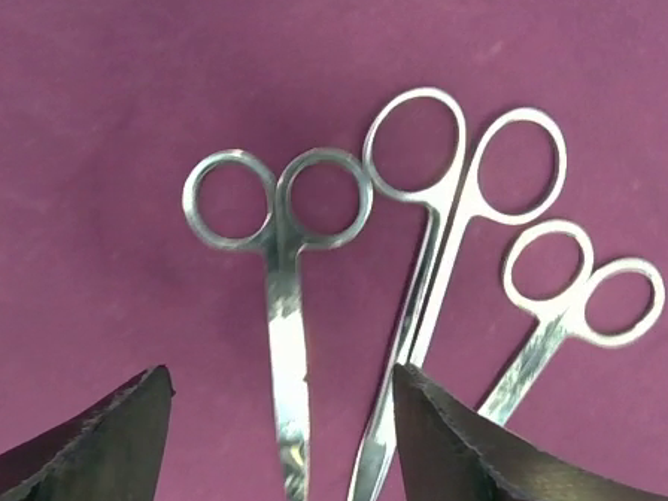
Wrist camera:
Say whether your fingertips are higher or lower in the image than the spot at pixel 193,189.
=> Lower
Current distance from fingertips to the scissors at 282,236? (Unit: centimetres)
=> 4.3 centimetres
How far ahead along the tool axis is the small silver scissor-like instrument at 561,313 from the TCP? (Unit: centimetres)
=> 2.9 centimetres
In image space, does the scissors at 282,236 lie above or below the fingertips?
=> Above
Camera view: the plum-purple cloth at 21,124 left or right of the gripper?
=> Left
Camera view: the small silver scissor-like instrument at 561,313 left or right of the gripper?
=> Right
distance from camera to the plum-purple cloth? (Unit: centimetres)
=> 16.1 centimetres
